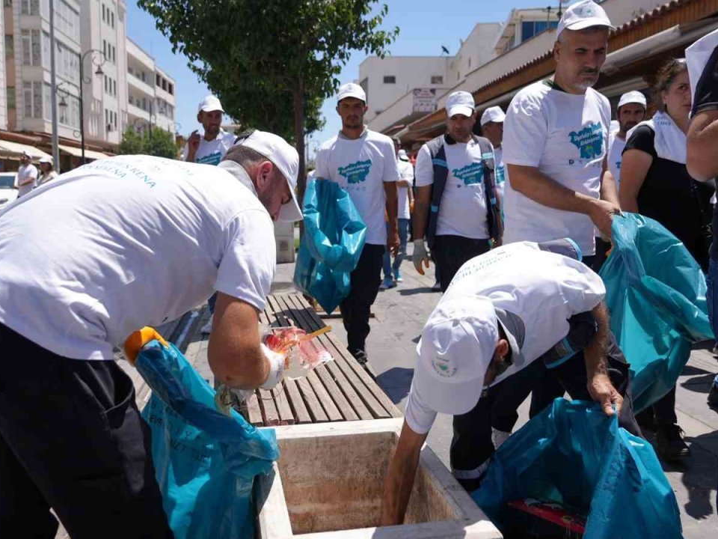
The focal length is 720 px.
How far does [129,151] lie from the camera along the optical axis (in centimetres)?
5471

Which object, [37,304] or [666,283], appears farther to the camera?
[666,283]

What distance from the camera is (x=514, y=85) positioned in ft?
41.3

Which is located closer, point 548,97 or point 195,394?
point 195,394

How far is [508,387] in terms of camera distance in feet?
9.74

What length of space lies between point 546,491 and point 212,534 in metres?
1.20

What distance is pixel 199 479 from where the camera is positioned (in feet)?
7.52

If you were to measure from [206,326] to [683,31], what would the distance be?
5233mm

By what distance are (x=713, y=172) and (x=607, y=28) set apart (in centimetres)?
146

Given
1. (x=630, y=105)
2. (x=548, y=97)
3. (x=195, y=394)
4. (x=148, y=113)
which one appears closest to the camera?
(x=195, y=394)

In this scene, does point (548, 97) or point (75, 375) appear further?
point (548, 97)

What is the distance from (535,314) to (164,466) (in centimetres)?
126

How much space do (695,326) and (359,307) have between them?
8.48 feet

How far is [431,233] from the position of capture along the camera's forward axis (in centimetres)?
527

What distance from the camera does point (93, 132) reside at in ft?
170

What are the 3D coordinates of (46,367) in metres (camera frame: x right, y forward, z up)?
(-0.74, 1.69, -0.23)

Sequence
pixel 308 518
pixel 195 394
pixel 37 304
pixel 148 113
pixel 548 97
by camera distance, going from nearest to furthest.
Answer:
pixel 37 304 < pixel 195 394 < pixel 308 518 < pixel 548 97 < pixel 148 113

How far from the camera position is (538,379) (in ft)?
10.4

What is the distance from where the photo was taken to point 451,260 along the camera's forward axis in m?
5.23

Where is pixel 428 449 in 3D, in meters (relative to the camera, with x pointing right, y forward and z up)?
(0.25, 2.67, -0.66)

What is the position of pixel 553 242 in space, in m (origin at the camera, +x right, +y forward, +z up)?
(0.77, 2.89, 0.11)

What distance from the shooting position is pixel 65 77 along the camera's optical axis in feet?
148

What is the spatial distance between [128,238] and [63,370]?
0.35 m
